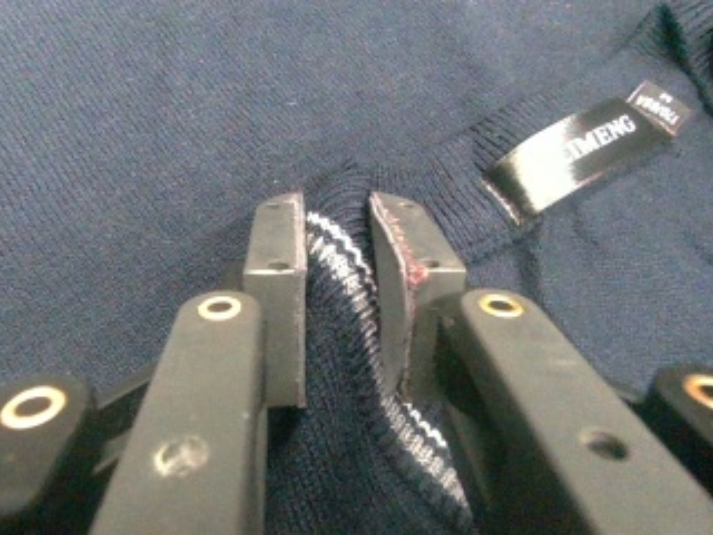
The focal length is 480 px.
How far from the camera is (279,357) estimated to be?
3.23 inches

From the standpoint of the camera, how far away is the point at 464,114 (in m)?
0.146

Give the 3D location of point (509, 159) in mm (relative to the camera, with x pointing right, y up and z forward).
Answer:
(41, 29, 136)

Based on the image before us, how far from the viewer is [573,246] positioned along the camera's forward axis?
5.55 inches

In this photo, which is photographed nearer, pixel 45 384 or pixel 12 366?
pixel 45 384

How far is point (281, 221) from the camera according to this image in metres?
0.097

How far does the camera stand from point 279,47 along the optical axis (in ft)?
0.438

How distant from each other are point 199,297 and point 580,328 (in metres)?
0.100

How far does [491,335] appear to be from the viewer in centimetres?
7.0

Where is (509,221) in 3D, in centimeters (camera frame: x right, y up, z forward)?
(3.9, 1.2, 12.8)

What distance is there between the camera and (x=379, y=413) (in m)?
0.096

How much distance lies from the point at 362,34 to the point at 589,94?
0.254ft

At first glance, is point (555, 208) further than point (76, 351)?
Yes

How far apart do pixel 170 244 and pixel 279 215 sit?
0.024m

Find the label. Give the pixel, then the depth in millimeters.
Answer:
(573, 150), 143 millimeters

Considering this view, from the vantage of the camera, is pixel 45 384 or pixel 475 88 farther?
pixel 475 88

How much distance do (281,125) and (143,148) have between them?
0.115 ft

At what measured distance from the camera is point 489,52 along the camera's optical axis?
16.0 cm
